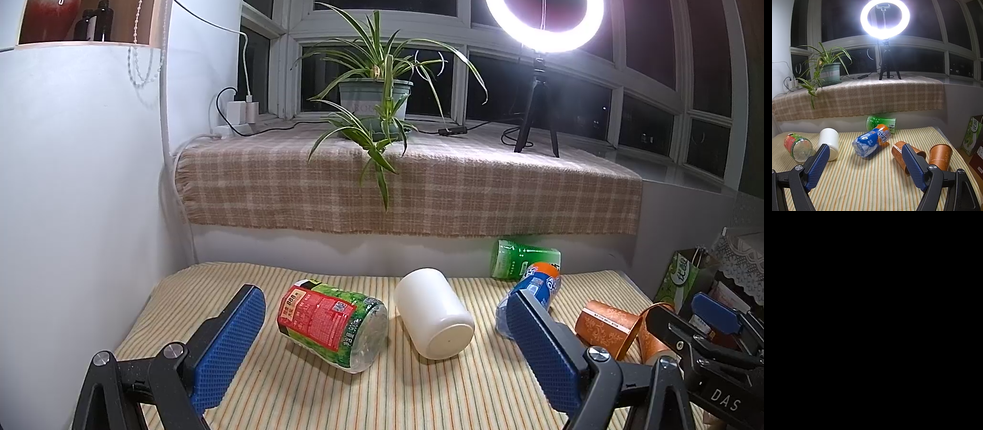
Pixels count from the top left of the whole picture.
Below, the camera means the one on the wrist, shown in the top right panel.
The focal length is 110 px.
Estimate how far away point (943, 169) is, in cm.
18.0
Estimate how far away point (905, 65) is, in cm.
107.3
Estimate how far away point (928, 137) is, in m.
0.37
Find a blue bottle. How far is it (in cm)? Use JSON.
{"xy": [871, 141], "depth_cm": 31.4}
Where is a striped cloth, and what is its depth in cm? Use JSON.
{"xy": [868, 184], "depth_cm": 23.4}
